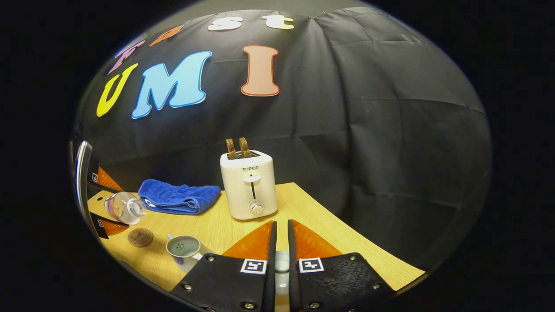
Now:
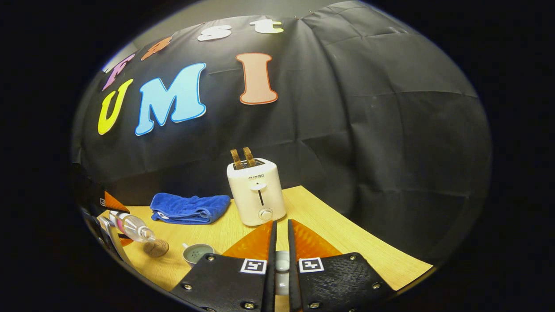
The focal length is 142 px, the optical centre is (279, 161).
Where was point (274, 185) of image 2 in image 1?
[268, 178]
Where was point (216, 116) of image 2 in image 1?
[215, 105]
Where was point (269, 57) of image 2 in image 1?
[275, 52]
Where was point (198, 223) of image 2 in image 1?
[185, 213]
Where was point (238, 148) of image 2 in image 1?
[234, 138]
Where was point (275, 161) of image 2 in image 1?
[271, 154]
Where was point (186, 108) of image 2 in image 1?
[186, 94]
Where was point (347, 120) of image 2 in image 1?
[347, 121]
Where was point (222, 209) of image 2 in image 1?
[212, 200]
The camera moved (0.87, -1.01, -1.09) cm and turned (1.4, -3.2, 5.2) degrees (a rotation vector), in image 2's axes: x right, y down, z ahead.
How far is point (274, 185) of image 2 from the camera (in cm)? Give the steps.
Match in image 1: (268, 178)
Lens distortion: small
Corrected for the turn = (268, 178) rotated by (-1.4, 3.2, -5.2) degrees = (278, 182)
Disparity in x = 278 - 274 = 4 px, too small to triangulate
Estimated depth ~ 33.4 cm
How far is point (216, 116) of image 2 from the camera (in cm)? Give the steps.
Match in image 1: (215, 105)
Lens distortion: too large to triangulate
Estimated depth ~ 47.7 cm
